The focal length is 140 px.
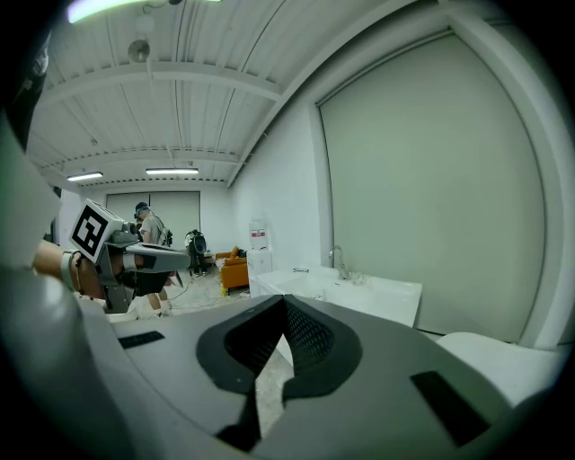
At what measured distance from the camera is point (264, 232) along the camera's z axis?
2.058 meters

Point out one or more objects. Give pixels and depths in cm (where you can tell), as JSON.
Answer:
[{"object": "vanity", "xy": [368, 294], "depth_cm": 69.6}, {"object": "person", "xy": [148, 228]}]

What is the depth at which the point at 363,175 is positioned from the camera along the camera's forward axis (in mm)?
961

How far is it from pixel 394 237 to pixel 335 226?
527 millimetres

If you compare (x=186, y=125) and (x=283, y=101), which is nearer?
(x=283, y=101)

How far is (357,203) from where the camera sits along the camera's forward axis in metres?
1.027

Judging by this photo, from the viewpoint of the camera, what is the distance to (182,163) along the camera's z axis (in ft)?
9.437

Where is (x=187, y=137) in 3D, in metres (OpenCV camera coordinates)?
(-1.893, -1.724, 1.974)

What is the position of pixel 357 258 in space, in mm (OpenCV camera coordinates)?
(580, 256, 1032)

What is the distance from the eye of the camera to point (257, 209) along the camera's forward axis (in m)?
2.503

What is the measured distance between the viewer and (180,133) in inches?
71.42

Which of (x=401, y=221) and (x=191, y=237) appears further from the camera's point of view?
(x=191, y=237)

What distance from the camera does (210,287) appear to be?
8.520ft

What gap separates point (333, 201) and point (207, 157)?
9.868 ft

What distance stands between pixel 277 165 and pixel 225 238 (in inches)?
146.12

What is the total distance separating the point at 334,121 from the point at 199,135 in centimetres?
241.5

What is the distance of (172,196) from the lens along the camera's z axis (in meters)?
3.903
